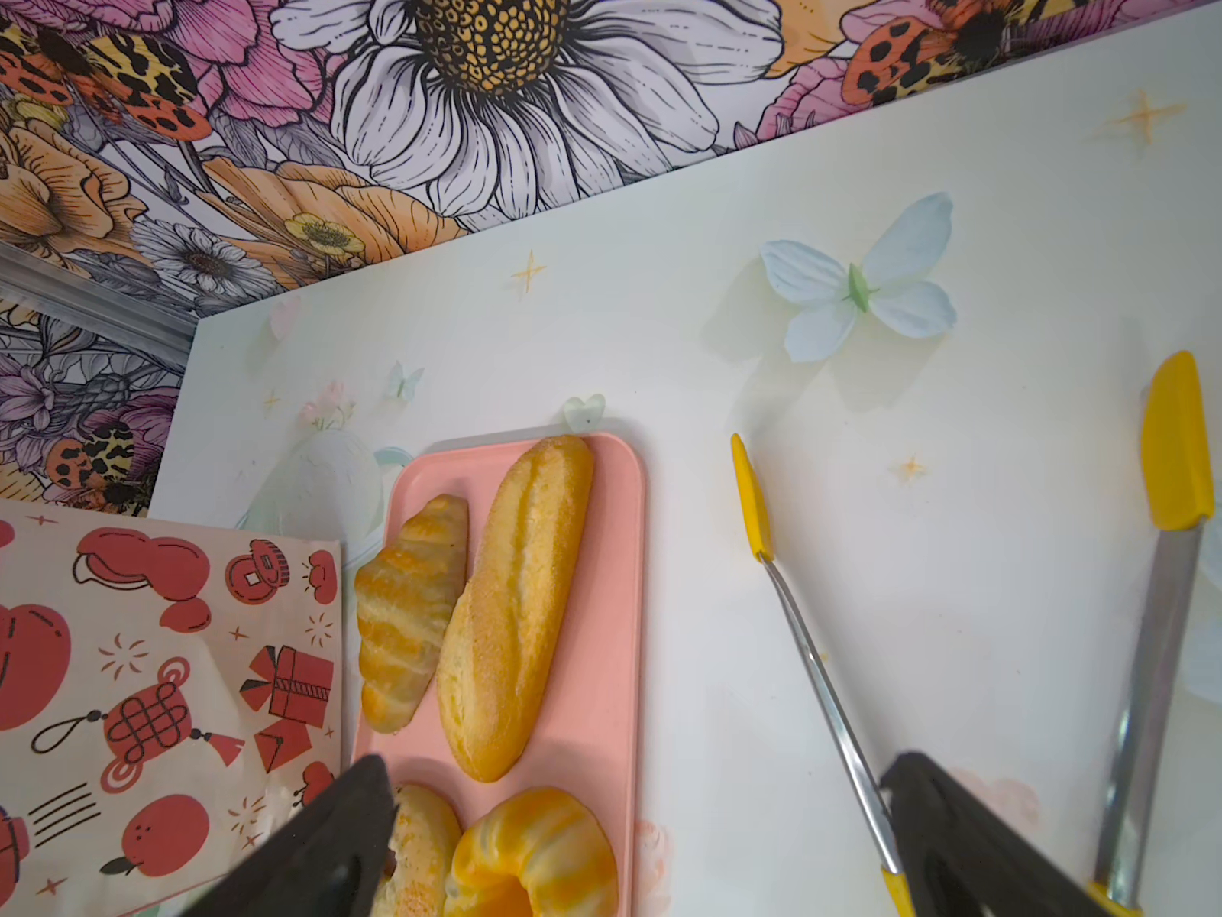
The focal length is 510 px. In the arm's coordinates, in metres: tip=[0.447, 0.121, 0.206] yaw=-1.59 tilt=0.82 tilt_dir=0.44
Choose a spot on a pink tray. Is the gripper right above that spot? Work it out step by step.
Pink tray: pixel (580, 756)
Spot straight below the gripper: (805, 678)
Offset right in the picture ≈ -0.131 m
Offset up in the picture ≈ -0.046 m
Picture right, in the arm's axes = (cos(yaw), sin(yaw)) = (cos(-1.59), sin(-1.59)) = (-0.019, -1.000)
Picture up, in the arm's axes = (-sin(yaw), cos(yaw)) = (1.000, -0.019)
Move = offset right * picture right + offset up * picture up = -0.131 * (-0.019, -1.000) + (-0.046) * (1.000, -0.019) = (-0.044, 0.132) m
Target = tip + move = (0.447, 0.121) + (-0.044, 0.132) = (0.403, 0.253) m
Distance to move = sqrt((-0.044)^2 + 0.132^2) = 0.139 m
Lined up (within 0.02 m)? 0.139 >= 0.02, so no
